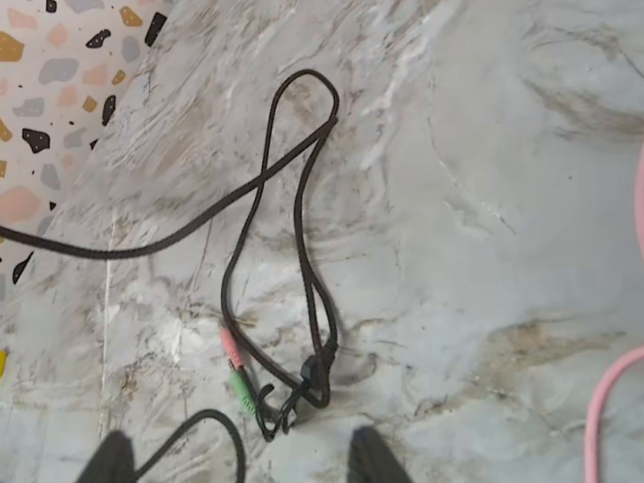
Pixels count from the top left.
From the viewpoint of this photo, the surface at (362, 176) is 36.9 centimeters away.
The distance from the camera to the plugs @ (237, 379) is 35.3 centimeters.
Between the surface at (377, 316) and the surface at (113, 196), the one that comes first in depth is the surface at (377, 316).
The distance from the camera to the surface at (359, 417) comes out to 30.3 centimeters.
The picture puts the surface at (443, 28) at a depth of 38.2 centimeters.
The estimated depth of the surface at (544, 186) from the camera is 29.4 centimeters.
From the lens, the surface at (347, 98) is about 41.0 centimeters away.
Measured in 3D, the distance from the surface at (377, 316) to the plugs @ (237, 379) is 10.3 centimeters.
